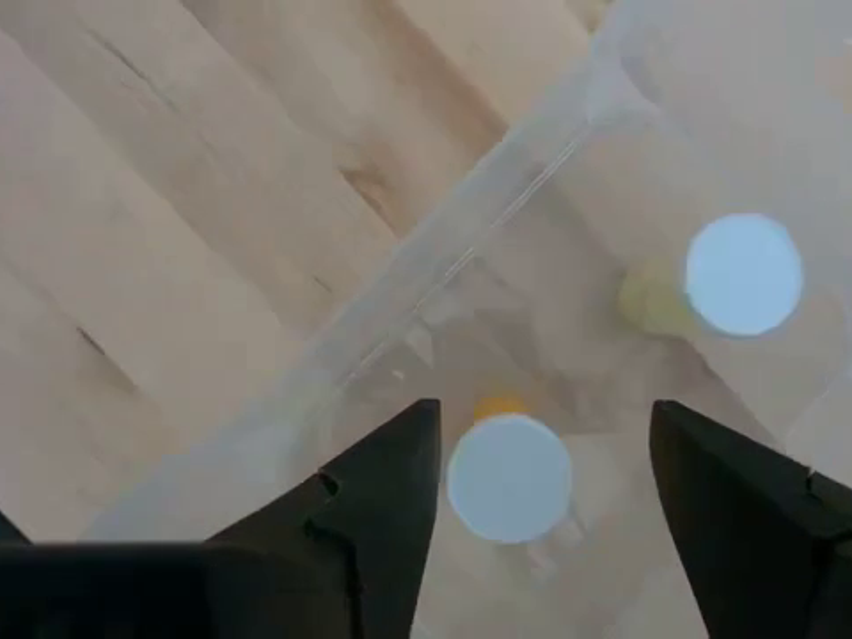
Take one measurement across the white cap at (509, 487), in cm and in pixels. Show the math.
Actual size ≈ 2.8 cm
Edges: (509, 414), (509, 542)
Apparent size = 542 - 414 = 128 px
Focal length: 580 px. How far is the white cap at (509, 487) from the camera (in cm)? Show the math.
Depth = focal length · actual size / apparent size = 580 · 2.8 / 128 = 12.7 cm
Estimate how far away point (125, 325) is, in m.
0.18
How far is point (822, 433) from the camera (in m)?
0.20
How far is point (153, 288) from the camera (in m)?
0.18
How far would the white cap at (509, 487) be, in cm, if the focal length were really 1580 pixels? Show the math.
Depth = focal length · actual size / apparent size = 1580 · 2.8 / 128 = 34.6 cm
